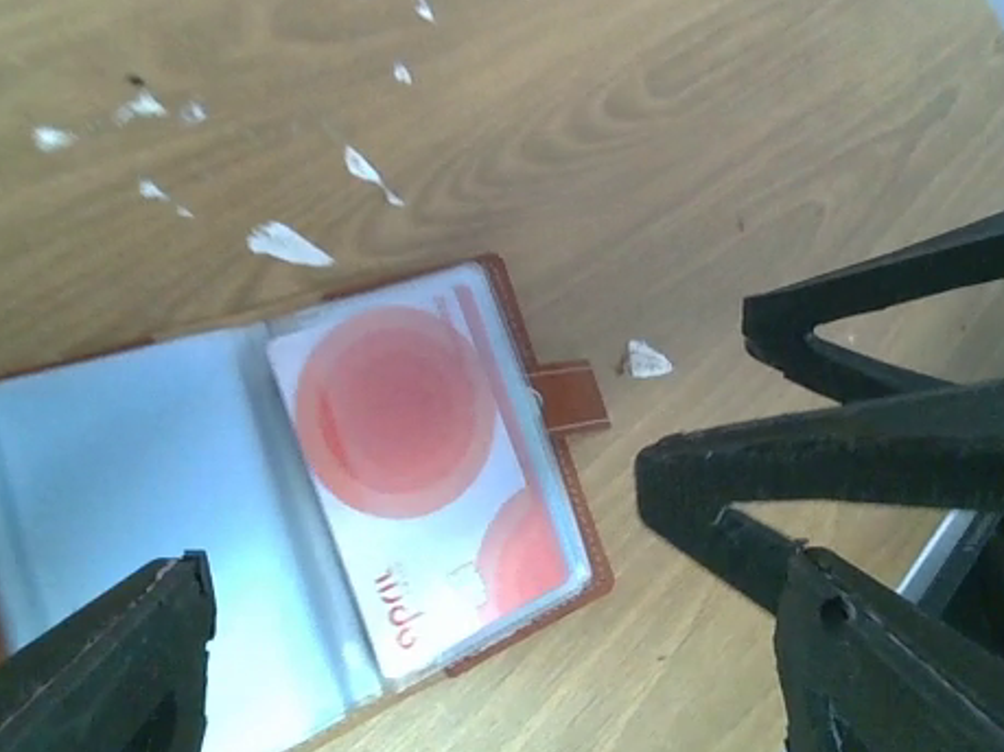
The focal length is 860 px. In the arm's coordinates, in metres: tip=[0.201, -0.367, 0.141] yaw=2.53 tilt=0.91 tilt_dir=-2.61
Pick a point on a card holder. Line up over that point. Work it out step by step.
Card holder: at (351, 567)
Where the gripper would land: (246, 618)
Error right in the image ≈ 0.023 m
Error up in the image ≈ 0.011 m
Image right, in the arm's axes = (cos(yaw), sin(yaw)) = (cos(2.53), sin(2.53)) = (-0.819, 0.574)
Image up, in the arm's axes = (-sin(yaw), cos(yaw)) = (-0.574, -0.819)
Move = error right × image right + error up × image up = 0.023 × (-0.819, 0.574) + 0.011 × (-0.574, -0.819) = (-0.025, 0.004) m
Goal = tip + move = (0.201, -0.367) + (-0.025, 0.004) = (0.176, -0.363) m
Length of the move = √((-0.025)² + 0.004²) = 0.025 m
Lined up already (within 0.02 m)? 0.025 ≥ 0.02, so no
